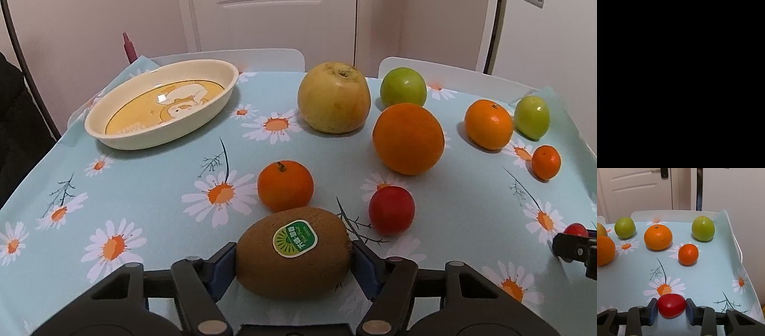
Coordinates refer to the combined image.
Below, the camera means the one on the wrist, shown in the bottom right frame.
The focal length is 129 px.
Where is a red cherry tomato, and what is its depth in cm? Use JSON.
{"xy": [671, 308], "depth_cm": 14.1}
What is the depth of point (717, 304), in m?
0.165
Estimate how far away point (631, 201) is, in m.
1.132
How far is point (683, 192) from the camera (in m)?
1.004
